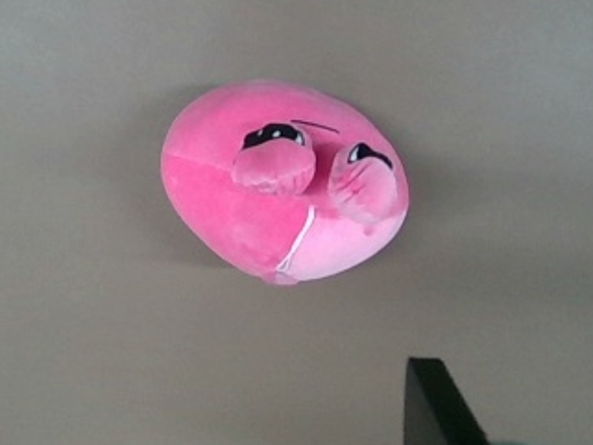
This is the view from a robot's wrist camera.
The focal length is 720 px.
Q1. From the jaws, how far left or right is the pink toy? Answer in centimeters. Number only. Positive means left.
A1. -3.5

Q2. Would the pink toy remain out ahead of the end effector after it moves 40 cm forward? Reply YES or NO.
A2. NO.

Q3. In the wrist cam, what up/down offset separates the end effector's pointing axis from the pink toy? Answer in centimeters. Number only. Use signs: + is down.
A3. -1.1

